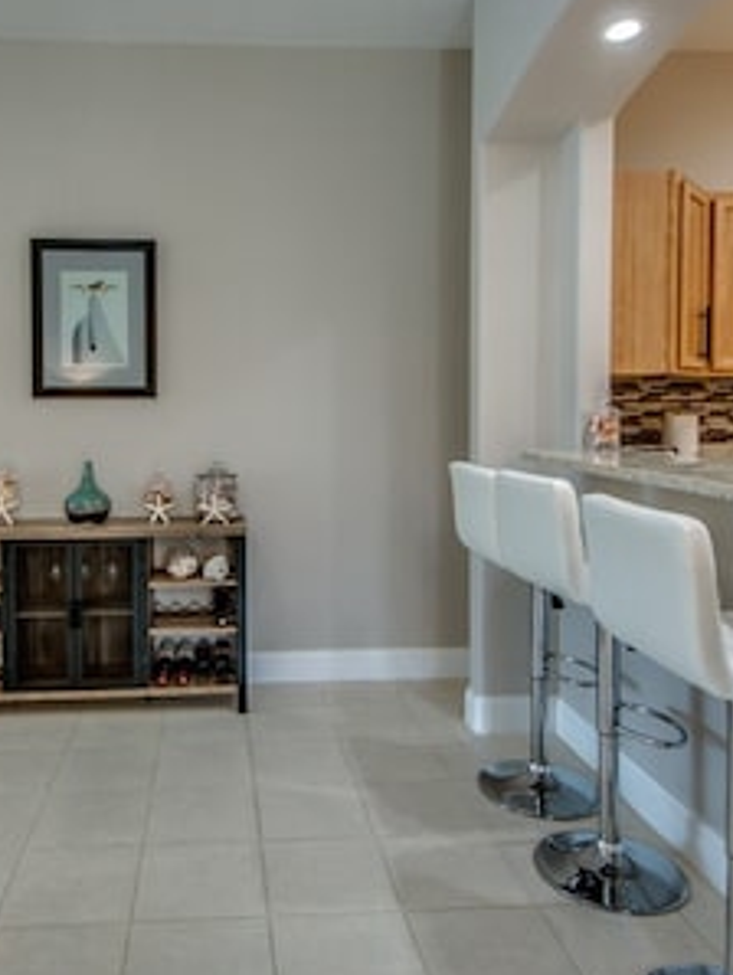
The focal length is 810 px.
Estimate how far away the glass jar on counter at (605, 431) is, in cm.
283.0
